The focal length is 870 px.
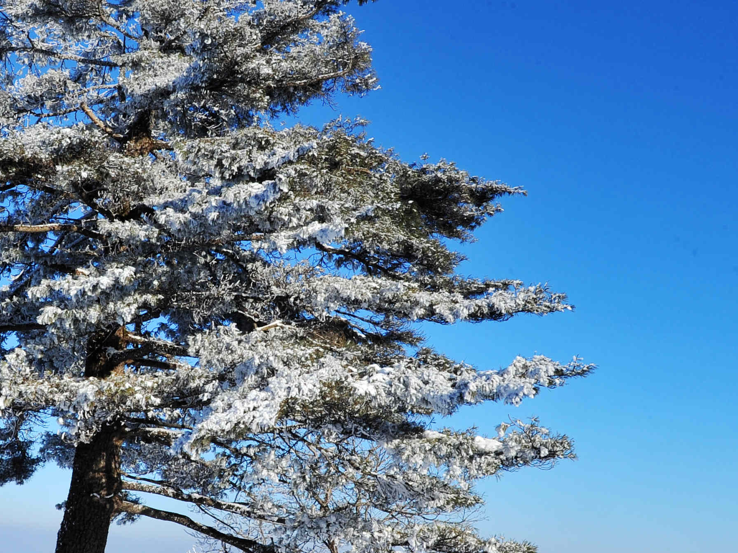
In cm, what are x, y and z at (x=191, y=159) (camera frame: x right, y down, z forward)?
(-182, -118, 879)

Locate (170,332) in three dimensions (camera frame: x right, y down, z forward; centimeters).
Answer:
(-258, 72, 1102)

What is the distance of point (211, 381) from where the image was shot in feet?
27.1

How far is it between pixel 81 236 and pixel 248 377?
3639 millimetres

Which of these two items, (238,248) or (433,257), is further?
(433,257)

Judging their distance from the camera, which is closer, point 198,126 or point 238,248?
point 238,248

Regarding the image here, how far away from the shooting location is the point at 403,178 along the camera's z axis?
1113cm

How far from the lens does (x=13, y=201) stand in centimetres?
954

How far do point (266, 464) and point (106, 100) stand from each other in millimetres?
5109

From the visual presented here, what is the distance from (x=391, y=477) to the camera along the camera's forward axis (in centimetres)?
839

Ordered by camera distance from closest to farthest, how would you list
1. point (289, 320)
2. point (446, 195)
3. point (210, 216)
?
1. point (210, 216)
2. point (289, 320)
3. point (446, 195)

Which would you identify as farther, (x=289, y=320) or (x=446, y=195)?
(x=446, y=195)

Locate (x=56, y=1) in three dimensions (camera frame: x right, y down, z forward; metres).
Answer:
(-3.85, -3.36, 10.57)

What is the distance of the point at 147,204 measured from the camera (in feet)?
29.1

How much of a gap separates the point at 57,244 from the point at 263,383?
379cm

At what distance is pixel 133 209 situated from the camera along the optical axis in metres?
9.61

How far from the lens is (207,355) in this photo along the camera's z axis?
8.41 m

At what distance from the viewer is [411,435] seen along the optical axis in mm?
8316

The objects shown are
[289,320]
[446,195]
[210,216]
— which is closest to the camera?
[210,216]

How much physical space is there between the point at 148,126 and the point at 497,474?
6120 mm

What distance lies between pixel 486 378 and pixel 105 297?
3815 mm

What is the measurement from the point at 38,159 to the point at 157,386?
271cm

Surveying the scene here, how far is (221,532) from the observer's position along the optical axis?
937 cm
